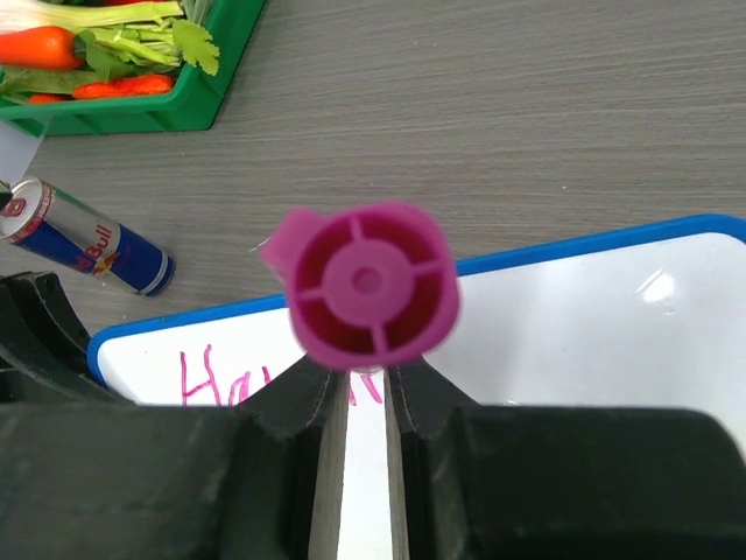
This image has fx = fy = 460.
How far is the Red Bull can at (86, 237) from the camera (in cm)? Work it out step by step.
Real size ~ 4.8 cm
Opposite edges: (73, 268), (97, 213)
Size in pixels = sqrt((97 - 73)**2 + (268 - 213)**2) = 60 px
Depth = focal length * real size / size in pixels = 460 * 4.8 / 60 = 36.8 cm
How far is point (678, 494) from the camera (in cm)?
3.1
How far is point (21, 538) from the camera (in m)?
0.029
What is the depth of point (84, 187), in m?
0.536
